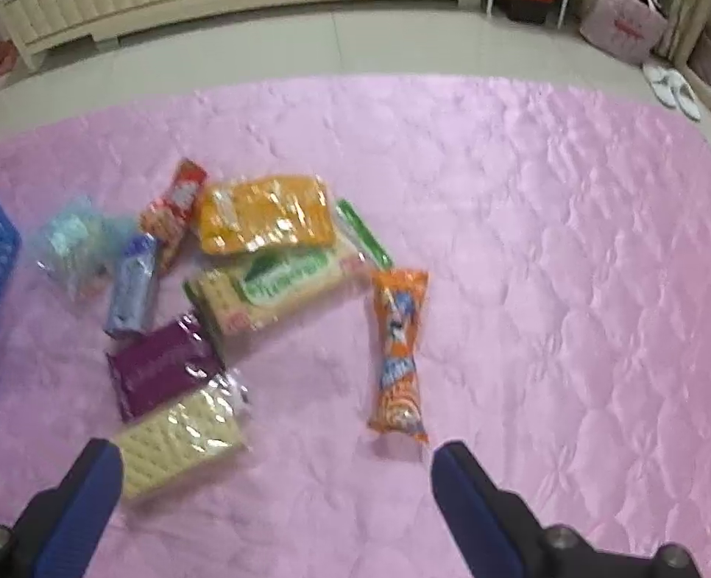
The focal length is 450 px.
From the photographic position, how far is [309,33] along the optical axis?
4.021ft

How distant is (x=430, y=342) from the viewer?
0.279 meters

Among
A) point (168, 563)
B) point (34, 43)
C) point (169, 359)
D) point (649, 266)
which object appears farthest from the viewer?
point (34, 43)

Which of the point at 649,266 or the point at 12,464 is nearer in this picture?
the point at 12,464

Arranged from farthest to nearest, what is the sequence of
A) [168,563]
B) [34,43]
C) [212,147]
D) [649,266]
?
[34,43], [212,147], [649,266], [168,563]

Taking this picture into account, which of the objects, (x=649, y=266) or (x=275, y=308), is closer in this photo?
(x=275, y=308)

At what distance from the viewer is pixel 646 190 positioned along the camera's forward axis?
35.3 cm

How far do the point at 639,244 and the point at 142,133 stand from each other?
457mm

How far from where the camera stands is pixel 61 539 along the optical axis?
0.064m

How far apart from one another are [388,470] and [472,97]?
1.130 ft

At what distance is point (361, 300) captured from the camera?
0.293m

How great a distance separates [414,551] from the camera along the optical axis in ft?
0.710

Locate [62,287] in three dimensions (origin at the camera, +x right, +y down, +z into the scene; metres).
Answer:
(-0.223, -0.005, 0.292)

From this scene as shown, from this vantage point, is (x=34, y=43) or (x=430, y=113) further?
(x=34, y=43)

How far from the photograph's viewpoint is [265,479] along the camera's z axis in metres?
0.235

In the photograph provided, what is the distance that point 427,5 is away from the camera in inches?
52.53

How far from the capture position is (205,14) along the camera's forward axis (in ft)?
4.134

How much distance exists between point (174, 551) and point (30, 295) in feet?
0.763

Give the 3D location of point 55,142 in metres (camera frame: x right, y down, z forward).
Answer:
(-0.311, -0.166, 0.385)

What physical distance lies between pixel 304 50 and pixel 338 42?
0.108 meters

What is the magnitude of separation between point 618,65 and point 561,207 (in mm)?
1410

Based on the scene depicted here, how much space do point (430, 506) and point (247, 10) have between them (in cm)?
159.9

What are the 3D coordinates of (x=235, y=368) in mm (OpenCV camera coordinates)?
(-73, 49, 268)
